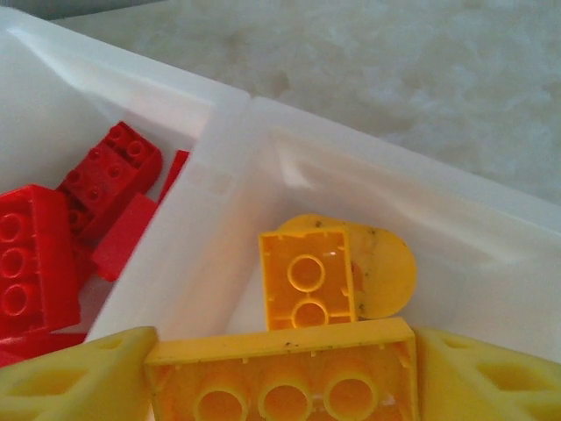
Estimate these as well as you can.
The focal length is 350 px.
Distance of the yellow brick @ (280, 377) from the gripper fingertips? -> 13 millimeters away.
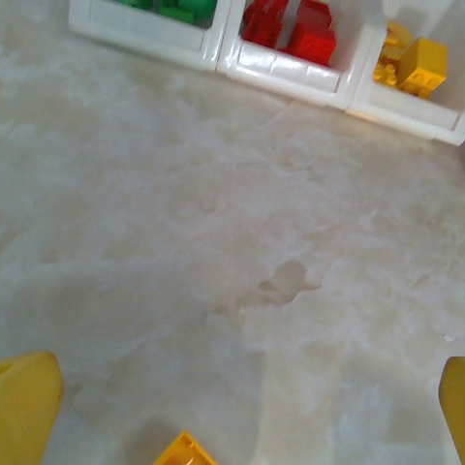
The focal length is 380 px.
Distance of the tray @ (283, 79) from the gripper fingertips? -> 290 millimeters away.
